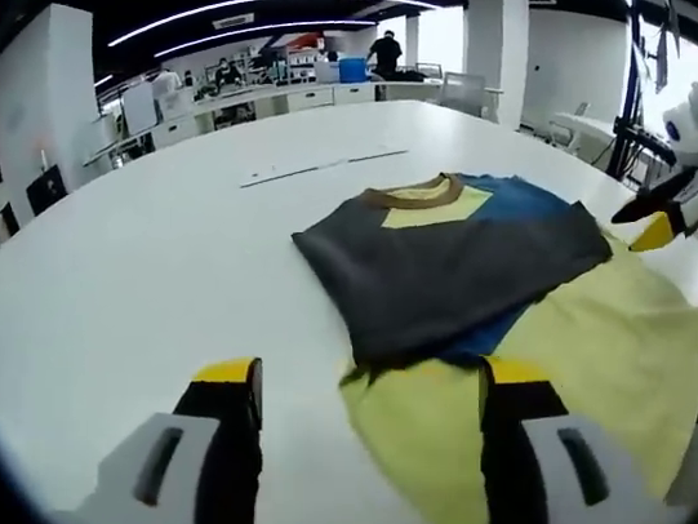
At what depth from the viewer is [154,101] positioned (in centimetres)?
144.6

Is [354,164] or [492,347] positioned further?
[354,164]

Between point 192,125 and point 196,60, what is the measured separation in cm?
437.5

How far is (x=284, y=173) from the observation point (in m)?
0.405

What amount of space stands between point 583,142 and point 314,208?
241.1 cm

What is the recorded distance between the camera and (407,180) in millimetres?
359

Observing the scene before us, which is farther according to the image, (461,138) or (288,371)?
(461,138)

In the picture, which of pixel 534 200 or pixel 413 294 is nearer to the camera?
pixel 413 294

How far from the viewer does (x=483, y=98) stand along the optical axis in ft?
6.781

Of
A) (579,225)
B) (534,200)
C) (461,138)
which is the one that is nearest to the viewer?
(579,225)

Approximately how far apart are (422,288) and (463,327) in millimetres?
47

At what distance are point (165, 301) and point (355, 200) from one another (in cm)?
23.4

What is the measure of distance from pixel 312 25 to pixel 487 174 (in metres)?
6.430

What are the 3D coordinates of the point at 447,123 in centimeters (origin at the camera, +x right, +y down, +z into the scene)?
(25.8, -36.9, 62.5)

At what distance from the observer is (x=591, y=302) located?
0.169 meters

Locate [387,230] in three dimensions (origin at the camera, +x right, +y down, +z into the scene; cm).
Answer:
(3.7, -3.1, 26.1)

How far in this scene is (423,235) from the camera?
9.91 inches

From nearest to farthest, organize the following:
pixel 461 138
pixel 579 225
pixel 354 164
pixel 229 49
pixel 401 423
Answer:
pixel 401 423 < pixel 579 225 < pixel 354 164 < pixel 461 138 < pixel 229 49

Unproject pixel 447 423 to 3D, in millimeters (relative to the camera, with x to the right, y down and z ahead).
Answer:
(52, 91, 125)

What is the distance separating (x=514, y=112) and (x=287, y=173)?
438.9cm

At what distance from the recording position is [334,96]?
2.015m

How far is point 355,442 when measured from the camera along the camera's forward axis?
0.127 metres

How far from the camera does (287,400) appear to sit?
5.90 inches
